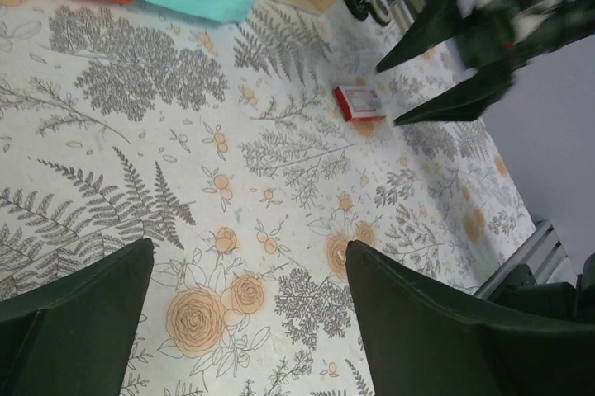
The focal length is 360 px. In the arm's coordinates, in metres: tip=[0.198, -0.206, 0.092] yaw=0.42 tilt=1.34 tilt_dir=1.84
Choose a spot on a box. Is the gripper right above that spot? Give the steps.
Box: pixel (359, 103)
Spot straight below the gripper: (172, 281)
Error right in the picture ≈ 0.184 m
Error up in the picture ≈ 0.211 m
Picture right, in the arm's axes = (cos(yaw), sin(yaw)) = (cos(0.42), sin(0.42)) = (0.913, 0.408)
Picture up, in the arm's axes = (-sin(yaw), cos(yaw)) = (-0.408, 0.913)
Move = error right × picture right + error up × picture up = 0.184 × (0.913, 0.408) + 0.211 × (-0.408, 0.913) = (0.082, 0.268) m
Target = tip + move = (0.198, -0.206) + (0.082, 0.268) = (0.280, 0.062) m
Length of the move = √(0.082² + 0.268²) = 0.280 m
Lined up (within 0.02 m)? 0.280 ≥ 0.02, so no
